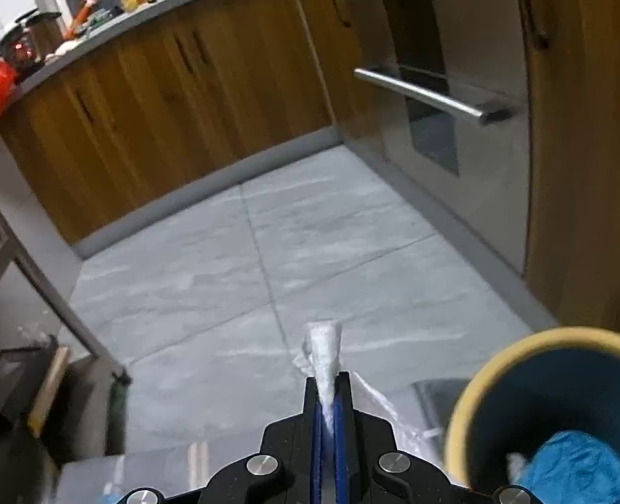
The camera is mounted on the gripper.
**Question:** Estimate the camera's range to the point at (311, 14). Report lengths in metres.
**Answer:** 1.12 metres

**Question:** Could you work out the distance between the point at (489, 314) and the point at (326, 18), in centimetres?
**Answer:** 93 centimetres

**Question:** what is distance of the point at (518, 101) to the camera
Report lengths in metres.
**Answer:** 0.43 metres

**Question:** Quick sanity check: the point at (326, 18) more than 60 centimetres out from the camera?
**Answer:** yes

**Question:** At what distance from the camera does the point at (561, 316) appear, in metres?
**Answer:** 0.50 metres

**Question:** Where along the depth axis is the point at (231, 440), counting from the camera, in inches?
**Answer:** 15 inches

